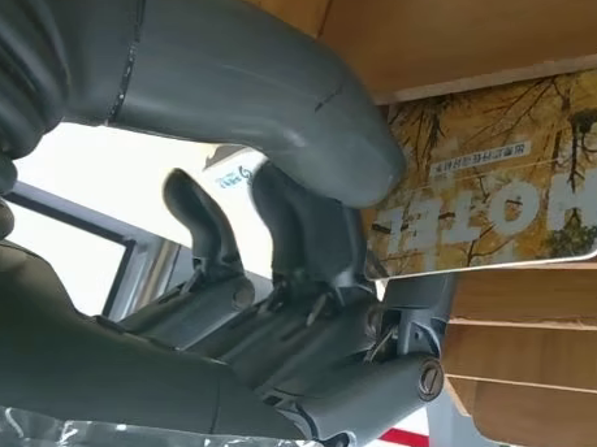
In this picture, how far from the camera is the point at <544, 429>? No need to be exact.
Looks like 20 cm.
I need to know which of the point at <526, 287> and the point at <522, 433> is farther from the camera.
It would be the point at <522, 433>.
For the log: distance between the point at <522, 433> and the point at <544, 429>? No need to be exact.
It comes to 1 cm.
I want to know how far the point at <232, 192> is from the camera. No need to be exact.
I'd estimate 34 cm.
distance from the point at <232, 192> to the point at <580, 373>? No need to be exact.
Somewhere around 22 cm.
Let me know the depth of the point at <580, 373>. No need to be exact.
It's 17 cm away.
